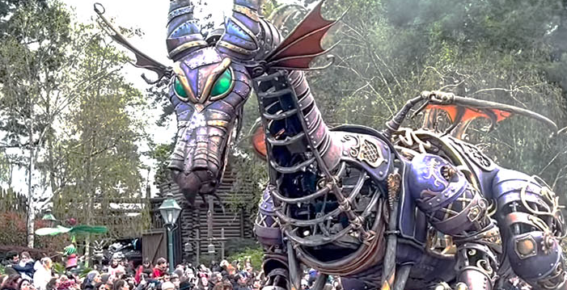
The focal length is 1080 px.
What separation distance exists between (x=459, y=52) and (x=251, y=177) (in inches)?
376

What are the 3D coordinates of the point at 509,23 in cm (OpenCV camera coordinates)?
(912, -489, 4469)

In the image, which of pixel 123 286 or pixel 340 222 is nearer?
pixel 340 222

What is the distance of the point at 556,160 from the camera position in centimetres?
4388

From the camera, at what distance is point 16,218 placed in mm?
38416

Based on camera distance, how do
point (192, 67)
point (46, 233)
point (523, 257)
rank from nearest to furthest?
point (192, 67) < point (523, 257) < point (46, 233)

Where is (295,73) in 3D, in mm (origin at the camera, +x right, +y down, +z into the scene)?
(139, -839, 12735)

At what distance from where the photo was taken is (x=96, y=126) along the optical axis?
126 feet

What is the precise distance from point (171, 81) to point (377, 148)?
2882 mm

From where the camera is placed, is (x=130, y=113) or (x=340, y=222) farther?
(x=130, y=113)

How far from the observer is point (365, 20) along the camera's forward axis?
1665 inches

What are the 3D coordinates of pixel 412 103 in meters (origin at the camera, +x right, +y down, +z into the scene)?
(1.76, -0.56, 15.05)

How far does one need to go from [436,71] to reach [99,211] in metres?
13.1

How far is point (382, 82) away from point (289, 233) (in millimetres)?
28072

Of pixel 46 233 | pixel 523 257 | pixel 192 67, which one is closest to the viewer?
pixel 192 67

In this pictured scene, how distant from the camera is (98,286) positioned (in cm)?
1686

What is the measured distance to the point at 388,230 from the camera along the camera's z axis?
13.3 meters

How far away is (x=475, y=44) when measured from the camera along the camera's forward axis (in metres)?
45.2

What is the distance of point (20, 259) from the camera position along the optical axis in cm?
2108

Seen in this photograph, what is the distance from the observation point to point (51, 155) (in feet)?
127

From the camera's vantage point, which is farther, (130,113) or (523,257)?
(130,113)

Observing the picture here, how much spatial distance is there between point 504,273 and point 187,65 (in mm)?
6600

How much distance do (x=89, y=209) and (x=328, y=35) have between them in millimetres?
26714
